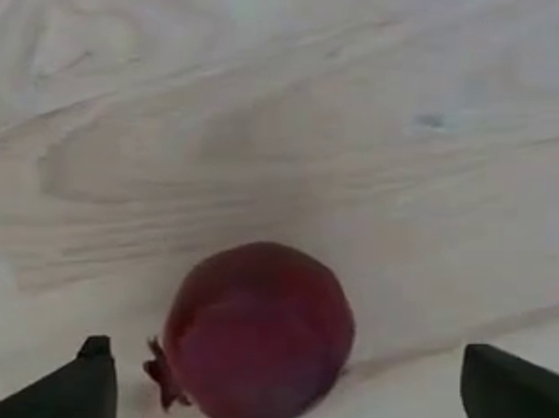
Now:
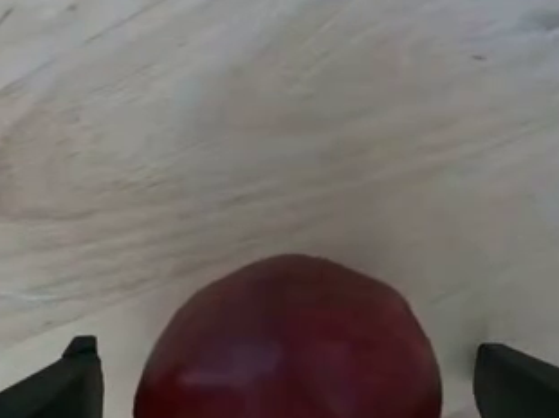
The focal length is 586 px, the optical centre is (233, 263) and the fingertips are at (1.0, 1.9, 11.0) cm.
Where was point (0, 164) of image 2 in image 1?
[57, 157]
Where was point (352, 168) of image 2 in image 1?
[303, 192]
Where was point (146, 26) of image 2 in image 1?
[185, 80]
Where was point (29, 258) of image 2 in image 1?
[67, 228]
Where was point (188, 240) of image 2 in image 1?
[187, 228]
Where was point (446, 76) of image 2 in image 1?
[368, 143]
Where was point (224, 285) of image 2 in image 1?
[222, 256]
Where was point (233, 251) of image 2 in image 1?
[218, 238]
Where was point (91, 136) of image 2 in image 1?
[129, 147]
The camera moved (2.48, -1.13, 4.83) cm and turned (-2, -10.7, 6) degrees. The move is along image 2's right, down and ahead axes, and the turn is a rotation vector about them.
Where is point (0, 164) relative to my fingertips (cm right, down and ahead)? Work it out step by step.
In image 1: (57, 157)
Lens distortion: small
With the camera's turn undone = (57, 157) rotated by (2, 10.7, -6) degrees = (160, 153)
Shift in x = 160 - 0 = 160 px
Pixels from centre = 160 - 233 = -73 px
Depth = (focal length * move right - pixels from centre * move ahead) / shift = (586 * 2.48 - (-73) * 4.83) / 160 = (1453.28 - (-352.59)) / 160 = 1805.87 / 160 = 11.3 cm
Right of the camera = (x - centre x) * depth / focal length = (0 - 233) * 11.3 / 586 = -4.5 cm
Down from the camera = (y - centre y) * depth / focal length = (164 - 263) * 11.3 / 586 = -1.9 cm
From the fingertips = (right, down, depth) - fingertips = (-4.5, -1.9, 11.3) - (1.0, 1.9, 11.0) = (-5.5, -3.8, 0.3) cm
Would the fingertips close on that exact spot? no
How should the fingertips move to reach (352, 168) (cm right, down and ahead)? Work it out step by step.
In image 1: (303, 192)
Lens distortion: small
With the camera's turn undone = (303, 192) rotated by (2, 10.7, -6) degrees = (409, 155)
Shift in x = 409 - 352 = 57 px
Pixels from centre = 409 - 233 = 176 px
Depth = (focal length * move right - pixels from centre * move ahead) / shift = (586 * 2.48 - 176 * 4.83) / 57 = (1453.28 - 850.08) / 57 = 603.2 / 57 = 10.6 cm
Right of the camera = (x - centre x) * depth / focal length = (352 - 233) * 10.6 / 586 = 2.2 cm
Down from the camera = (y - centre y) * depth / focal length = (168 - 263) * 10.6 / 586 = -1.7 cm
From the fingertips = (right, down, depth) - fingertips = (2.2, -1.7, 10.6) - (1.0, 1.9, 11.0) = (1.2, -3.6, -0.4) cm
Would the fingertips close on that exact spot? no
